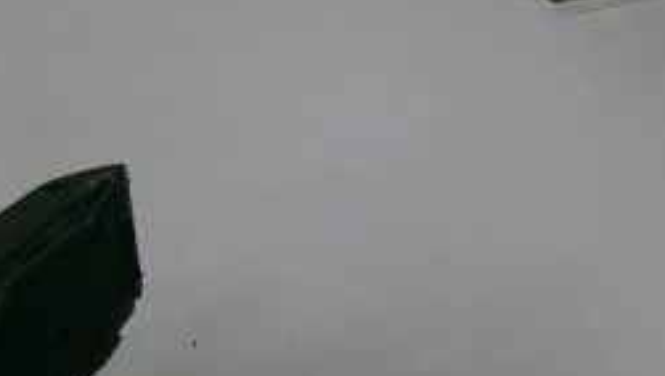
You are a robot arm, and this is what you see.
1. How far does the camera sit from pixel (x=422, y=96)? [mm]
~235 mm
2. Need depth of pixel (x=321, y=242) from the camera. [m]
~0.179 m
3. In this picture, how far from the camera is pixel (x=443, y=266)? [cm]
~17.8 cm
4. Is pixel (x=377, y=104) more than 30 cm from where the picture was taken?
no
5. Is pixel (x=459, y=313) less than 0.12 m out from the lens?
no
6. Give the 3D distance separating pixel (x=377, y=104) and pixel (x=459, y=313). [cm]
~9.5 cm
